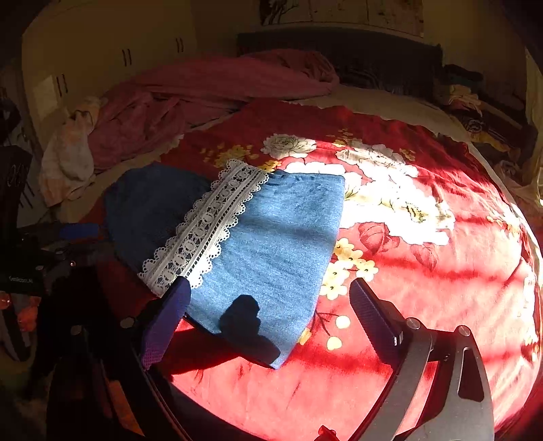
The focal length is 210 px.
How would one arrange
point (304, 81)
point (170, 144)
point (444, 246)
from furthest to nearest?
point (304, 81)
point (170, 144)
point (444, 246)

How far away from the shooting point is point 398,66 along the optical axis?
1.180 m

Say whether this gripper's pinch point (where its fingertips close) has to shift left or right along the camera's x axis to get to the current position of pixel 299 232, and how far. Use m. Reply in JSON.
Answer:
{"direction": "right", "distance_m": 0.030}

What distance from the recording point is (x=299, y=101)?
799mm

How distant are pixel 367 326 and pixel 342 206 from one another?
16.3 centimetres

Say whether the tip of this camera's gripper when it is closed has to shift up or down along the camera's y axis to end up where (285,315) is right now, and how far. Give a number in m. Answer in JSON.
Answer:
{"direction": "down", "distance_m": 0.043}

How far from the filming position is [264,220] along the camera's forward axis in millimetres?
224

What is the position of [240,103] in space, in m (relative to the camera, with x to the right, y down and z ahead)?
(-0.110, -0.453, 0.701)

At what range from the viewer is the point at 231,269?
0.648 feet

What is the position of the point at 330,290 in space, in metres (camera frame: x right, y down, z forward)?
(0.057, 0.063, 0.182)

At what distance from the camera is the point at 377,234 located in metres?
0.218

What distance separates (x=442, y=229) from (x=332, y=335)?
20.8 cm

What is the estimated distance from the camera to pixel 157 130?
0.541 m

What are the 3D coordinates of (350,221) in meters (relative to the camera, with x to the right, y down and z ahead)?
(0.097, -0.002, 0.237)

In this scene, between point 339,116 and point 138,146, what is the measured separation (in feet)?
2.037

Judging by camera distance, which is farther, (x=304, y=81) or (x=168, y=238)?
(x=304, y=81)

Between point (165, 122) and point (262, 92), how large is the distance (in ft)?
1.279

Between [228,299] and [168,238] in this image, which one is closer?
[228,299]

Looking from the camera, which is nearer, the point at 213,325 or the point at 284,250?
the point at 213,325

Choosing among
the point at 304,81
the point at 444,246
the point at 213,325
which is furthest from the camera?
the point at 304,81

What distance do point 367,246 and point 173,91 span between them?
2.447ft

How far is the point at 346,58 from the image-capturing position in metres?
1.368

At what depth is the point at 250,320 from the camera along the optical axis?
6.45 inches

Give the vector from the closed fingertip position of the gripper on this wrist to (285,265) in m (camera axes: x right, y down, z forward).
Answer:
(0.014, 0.004, 0.064)

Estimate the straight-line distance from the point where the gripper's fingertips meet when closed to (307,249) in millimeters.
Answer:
78

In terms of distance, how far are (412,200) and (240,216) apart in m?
0.254

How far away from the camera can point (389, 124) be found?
49.9 centimetres
